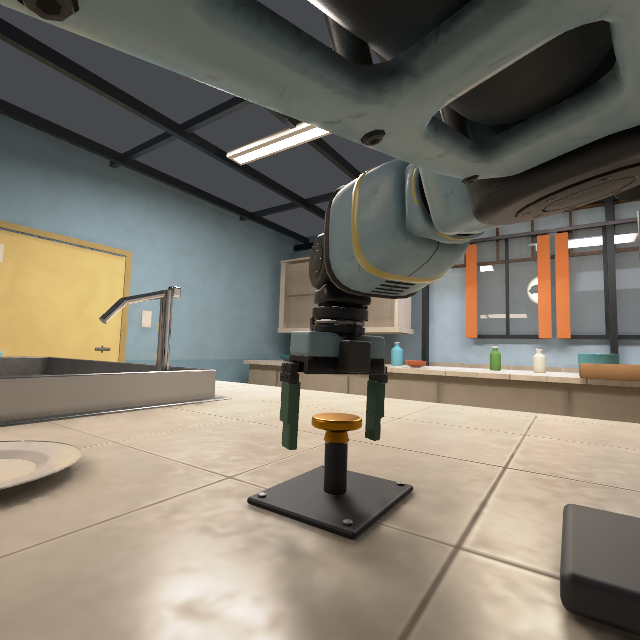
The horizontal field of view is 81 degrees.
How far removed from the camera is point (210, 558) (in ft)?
1.025

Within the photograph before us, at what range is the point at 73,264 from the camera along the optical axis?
154.69 inches

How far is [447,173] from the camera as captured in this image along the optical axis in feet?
0.417

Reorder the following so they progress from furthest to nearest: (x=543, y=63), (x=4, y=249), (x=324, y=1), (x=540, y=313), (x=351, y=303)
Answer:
1. (x=540, y=313)
2. (x=4, y=249)
3. (x=351, y=303)
4. (x=543, y=63)
5. (x=324, y=1)

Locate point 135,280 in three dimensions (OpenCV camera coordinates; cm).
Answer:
(-222.8, -47.7, 450.8)

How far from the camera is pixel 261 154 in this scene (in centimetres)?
366.3

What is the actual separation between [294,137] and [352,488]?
344.4 cm

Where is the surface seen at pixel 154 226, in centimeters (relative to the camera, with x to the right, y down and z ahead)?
(-209.8, -118.5, 473.0)

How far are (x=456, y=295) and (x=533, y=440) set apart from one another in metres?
4.915

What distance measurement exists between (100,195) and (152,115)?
57.09 inches

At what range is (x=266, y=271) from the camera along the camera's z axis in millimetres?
6463

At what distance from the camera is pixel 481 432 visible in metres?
0.851

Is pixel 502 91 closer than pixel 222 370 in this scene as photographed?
Yes

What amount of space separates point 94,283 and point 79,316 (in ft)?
1.296

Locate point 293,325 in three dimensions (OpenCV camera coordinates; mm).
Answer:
(-435, 90, 6127)

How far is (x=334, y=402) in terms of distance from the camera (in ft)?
4.185

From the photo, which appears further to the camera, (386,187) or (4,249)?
(4,249)

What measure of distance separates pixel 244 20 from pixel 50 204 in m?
4.754

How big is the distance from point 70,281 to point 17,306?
52.9 centimetres

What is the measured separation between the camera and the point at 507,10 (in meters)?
0.061

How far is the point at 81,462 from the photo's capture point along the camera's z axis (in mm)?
555

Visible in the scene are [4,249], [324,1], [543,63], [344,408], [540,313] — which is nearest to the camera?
[324,1]

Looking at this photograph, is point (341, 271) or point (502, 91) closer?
point (502, 91)
